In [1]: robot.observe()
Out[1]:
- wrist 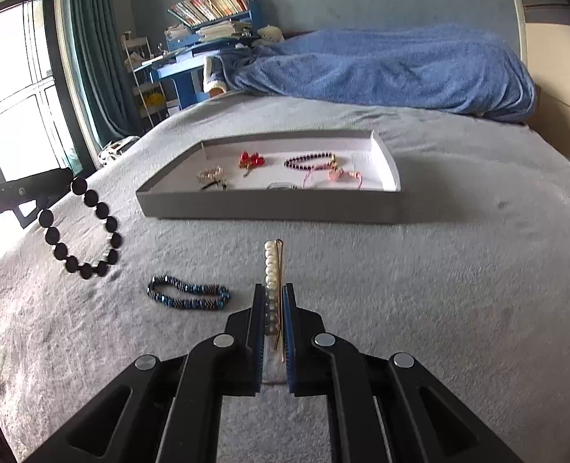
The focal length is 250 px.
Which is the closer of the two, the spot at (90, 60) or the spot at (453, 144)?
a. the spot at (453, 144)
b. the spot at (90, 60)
a. the spot at (453, 144)

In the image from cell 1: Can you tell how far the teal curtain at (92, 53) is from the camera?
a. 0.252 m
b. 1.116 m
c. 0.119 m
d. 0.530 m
b. 1.116 m

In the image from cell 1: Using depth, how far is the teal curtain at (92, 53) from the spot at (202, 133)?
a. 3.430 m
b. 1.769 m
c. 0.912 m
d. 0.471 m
b. 1.769 m

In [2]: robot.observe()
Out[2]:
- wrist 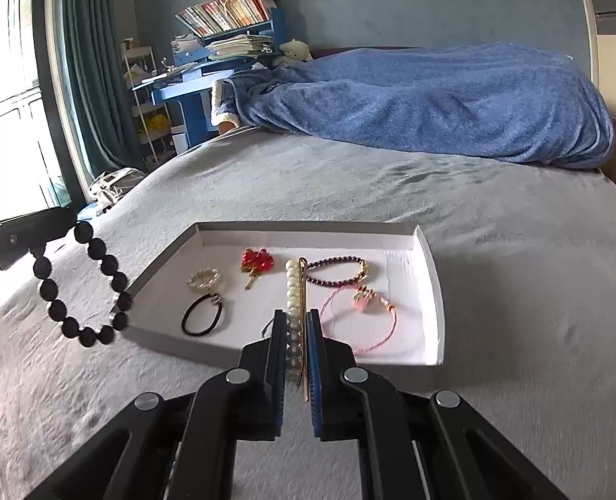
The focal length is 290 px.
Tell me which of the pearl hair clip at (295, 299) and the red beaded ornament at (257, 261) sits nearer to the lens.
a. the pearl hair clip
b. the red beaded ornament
a. the pearl hair clip

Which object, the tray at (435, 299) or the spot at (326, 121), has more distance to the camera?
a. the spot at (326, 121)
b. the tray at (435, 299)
a. the spot at (326, 121)

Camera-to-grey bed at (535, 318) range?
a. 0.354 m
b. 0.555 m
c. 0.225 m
c. 0.225 m

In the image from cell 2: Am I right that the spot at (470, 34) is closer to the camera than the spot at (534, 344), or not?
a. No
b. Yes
a. No

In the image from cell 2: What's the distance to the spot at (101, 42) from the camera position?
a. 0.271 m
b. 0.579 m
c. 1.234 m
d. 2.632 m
c. 1.234 m

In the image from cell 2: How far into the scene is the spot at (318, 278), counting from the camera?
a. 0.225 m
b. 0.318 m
b. 0.318 m

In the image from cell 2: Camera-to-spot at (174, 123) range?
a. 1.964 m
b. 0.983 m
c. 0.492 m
a. 1.964 m

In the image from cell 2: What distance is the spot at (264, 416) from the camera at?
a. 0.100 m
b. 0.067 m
b. 0.067 m

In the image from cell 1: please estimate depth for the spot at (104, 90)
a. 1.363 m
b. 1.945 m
a. 1.363 m

